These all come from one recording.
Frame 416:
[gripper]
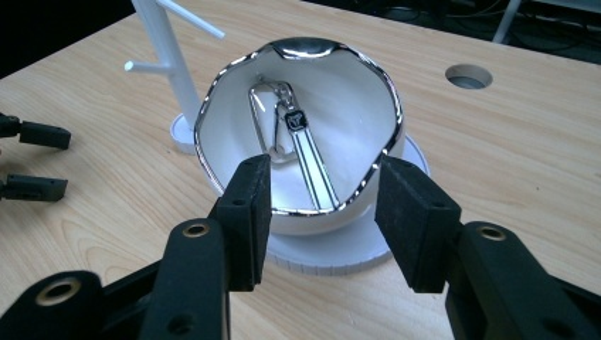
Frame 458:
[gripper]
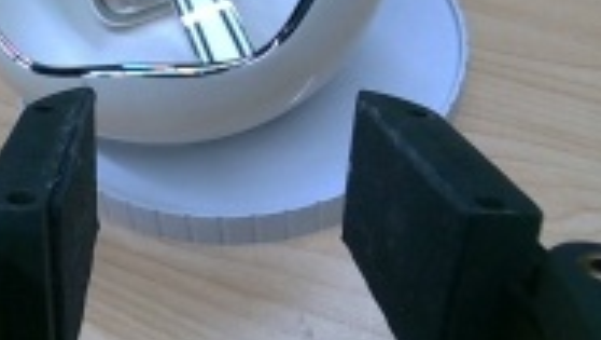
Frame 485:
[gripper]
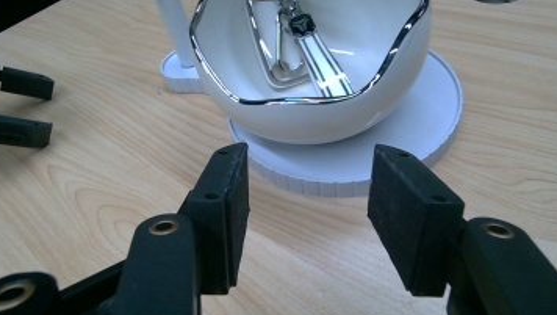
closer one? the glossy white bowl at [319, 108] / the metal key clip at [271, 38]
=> The glossy white bowl
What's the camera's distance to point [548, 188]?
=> 0.189 m
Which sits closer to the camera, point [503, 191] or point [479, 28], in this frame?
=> Point [503, 191]
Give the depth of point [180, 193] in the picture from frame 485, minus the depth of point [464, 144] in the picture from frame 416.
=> -0.054 m
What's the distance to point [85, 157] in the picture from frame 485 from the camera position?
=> 0.272 m
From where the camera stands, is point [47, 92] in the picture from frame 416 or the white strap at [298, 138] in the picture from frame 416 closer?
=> The white strap at [298, 138] in the picture from frame 416
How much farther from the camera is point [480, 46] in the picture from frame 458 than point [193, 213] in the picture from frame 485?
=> 0.203 m
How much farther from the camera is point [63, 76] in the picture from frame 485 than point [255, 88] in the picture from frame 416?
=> 0.125 m
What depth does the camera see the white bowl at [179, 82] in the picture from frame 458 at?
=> 0.174 m
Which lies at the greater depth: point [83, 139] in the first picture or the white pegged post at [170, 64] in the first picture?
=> Point [83, 139] in the first picture
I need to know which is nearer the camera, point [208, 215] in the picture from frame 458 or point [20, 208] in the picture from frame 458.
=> Point [20, 208] in the picture from frame 458
